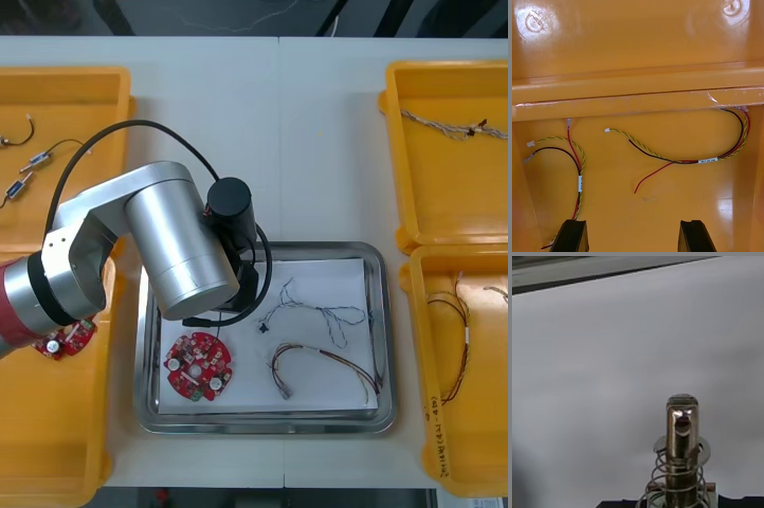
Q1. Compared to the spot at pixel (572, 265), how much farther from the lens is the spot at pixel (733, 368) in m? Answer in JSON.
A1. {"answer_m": 0.040}

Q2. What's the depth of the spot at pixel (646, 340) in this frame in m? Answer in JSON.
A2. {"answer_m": 0.108}

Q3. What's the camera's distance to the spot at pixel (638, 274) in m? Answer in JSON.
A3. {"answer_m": 0.100}

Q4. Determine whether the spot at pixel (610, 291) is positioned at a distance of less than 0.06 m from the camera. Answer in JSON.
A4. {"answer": false}

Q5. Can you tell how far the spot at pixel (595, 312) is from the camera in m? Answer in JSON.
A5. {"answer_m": 0.104}

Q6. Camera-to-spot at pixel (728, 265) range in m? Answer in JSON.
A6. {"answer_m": 0.098}

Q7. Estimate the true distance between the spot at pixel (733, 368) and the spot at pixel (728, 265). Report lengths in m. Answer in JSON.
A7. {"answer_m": 0.024}

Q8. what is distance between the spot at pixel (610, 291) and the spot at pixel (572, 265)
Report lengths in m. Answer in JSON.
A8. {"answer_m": 0.031}

